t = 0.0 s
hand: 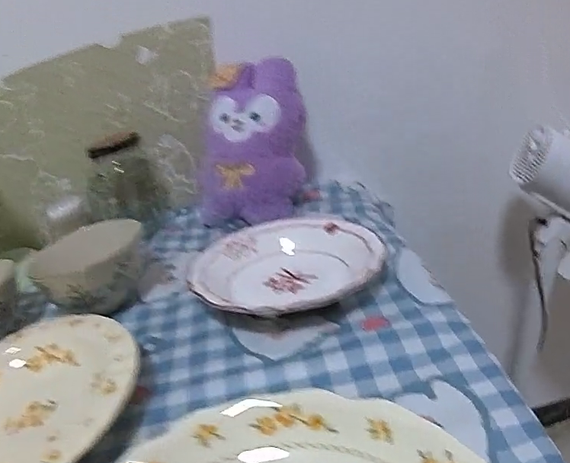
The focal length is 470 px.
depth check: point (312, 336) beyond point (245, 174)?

No

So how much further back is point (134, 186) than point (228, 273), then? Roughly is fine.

Approximately 14 cm

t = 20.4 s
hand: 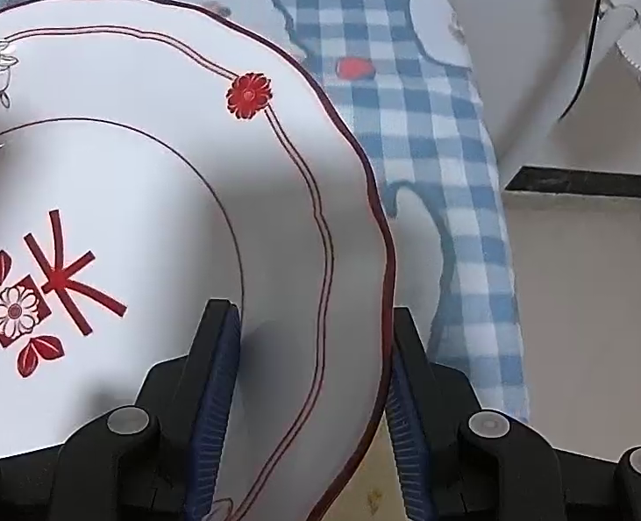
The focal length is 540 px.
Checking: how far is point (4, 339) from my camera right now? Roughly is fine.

Approximately 13 cm

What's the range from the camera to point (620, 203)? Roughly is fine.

Approximately 117 cm

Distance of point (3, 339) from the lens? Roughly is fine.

Approximately 13 cm

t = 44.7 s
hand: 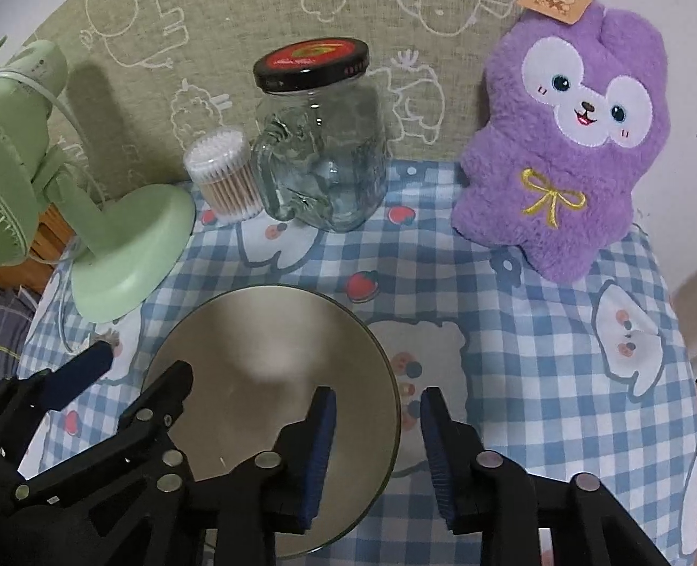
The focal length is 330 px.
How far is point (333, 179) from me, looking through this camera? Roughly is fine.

Approximately 22 cm

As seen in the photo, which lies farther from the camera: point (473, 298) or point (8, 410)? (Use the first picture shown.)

Point (473, 298)

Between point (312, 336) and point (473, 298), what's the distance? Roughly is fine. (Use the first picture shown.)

Approximately 57 cm

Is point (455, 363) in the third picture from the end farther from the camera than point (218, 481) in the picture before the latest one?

Yes

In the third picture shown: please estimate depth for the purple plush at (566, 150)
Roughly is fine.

Approximately 15 cm

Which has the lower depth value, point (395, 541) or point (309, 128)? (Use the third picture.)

Point (395, 541)

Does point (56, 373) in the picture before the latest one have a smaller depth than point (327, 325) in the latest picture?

Yes

